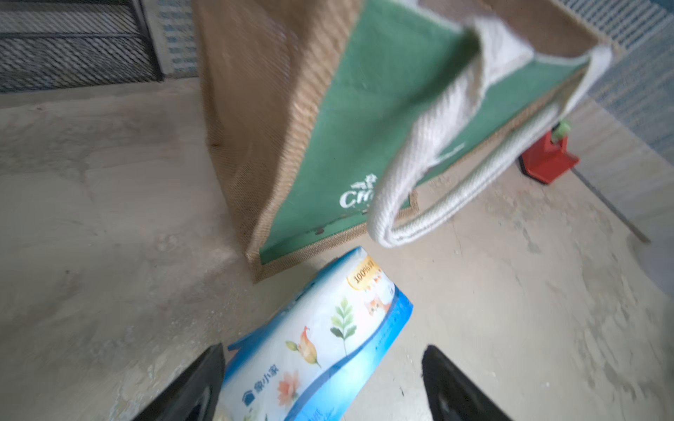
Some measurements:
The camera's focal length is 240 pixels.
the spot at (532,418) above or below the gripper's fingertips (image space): below
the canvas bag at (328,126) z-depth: 96 mm
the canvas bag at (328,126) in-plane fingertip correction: 1 mm to the right, 71 mm up
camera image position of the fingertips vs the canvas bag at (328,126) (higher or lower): lower
